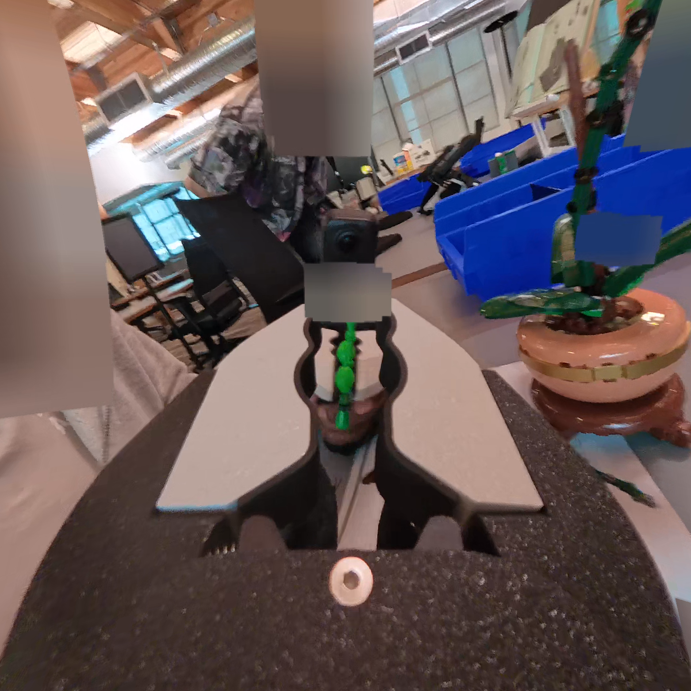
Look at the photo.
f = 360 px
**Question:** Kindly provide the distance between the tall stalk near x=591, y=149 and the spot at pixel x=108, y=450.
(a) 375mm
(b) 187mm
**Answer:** (a)

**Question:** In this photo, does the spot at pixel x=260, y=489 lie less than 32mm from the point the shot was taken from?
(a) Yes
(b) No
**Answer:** (b)

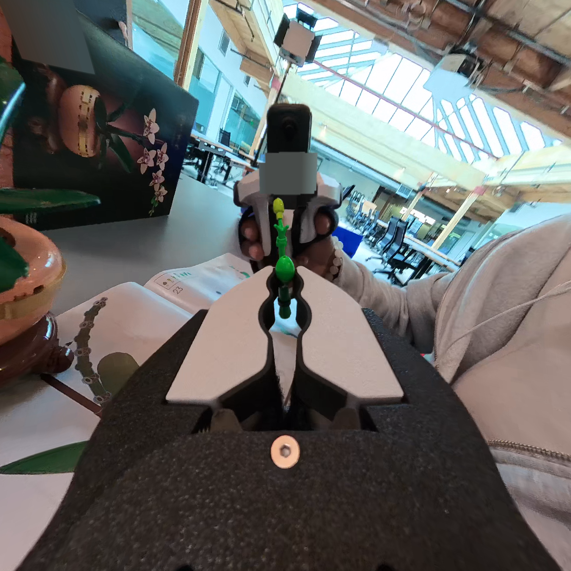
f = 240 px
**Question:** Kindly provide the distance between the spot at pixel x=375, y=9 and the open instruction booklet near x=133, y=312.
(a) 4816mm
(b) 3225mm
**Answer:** (a)

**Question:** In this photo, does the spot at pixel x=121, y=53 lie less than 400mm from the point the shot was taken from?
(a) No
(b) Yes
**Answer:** (b)

